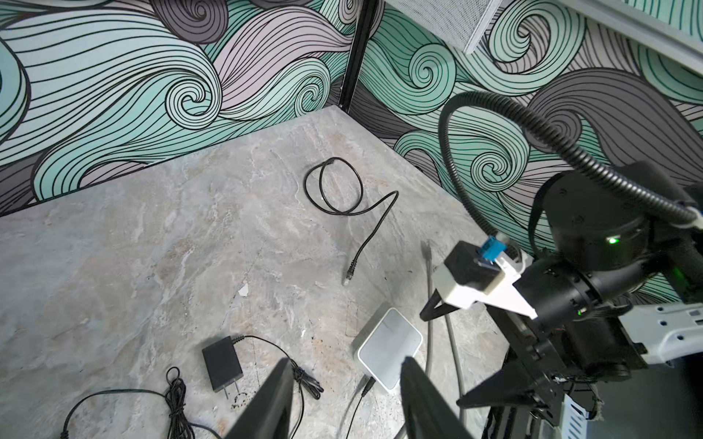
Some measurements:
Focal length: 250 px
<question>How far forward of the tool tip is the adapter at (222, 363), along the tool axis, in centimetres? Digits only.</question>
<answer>14.6</answer>
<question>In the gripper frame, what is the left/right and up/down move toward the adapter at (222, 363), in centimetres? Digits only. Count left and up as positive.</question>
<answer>15.3, -19.7</answer>
